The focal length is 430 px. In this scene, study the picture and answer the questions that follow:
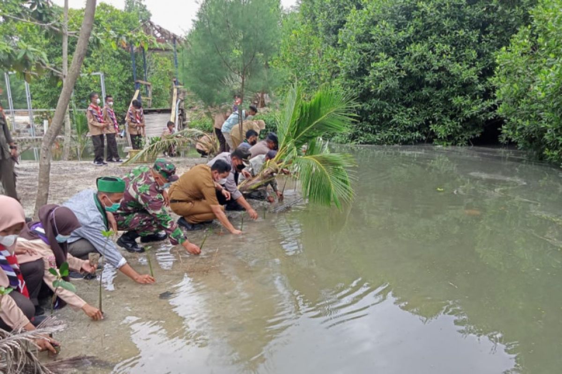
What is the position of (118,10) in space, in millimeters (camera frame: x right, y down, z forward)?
(-9505, -10328, 25062)

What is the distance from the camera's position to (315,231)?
5168 mm

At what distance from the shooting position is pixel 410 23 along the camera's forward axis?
12328mm

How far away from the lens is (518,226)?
16.7 feet

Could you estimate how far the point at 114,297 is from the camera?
3447 mm

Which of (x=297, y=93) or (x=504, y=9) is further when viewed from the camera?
(x=504, y=9)

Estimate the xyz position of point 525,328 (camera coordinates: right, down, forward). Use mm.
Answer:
(1660, 961, 2902)

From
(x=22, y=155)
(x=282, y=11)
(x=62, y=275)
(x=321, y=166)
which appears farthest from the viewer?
(x=282, y=11)

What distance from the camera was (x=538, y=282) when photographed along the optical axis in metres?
3.60

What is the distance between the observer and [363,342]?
9.14ft

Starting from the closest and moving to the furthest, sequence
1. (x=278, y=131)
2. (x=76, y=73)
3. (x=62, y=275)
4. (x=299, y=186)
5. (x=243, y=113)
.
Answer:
(x=62, y=275) → (x=76, y=73) → (x=278, y=131) → (x=299, y=186) → (x=243, y=113)

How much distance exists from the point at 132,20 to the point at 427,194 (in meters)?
23.4

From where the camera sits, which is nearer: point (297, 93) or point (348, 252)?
point (348, 252)

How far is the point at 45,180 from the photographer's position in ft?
13.5

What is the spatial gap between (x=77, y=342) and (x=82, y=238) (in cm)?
102

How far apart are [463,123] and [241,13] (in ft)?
24.4

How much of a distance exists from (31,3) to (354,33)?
9497mm

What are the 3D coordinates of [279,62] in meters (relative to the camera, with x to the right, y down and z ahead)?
(-0.04, -4.69, 16.12)

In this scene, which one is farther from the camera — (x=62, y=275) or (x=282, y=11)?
(x=282, y=11)

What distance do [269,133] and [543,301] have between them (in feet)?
13.7

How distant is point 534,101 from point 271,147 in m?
5.39

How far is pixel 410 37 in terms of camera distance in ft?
40.3

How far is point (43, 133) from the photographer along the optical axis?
15359 millimetres
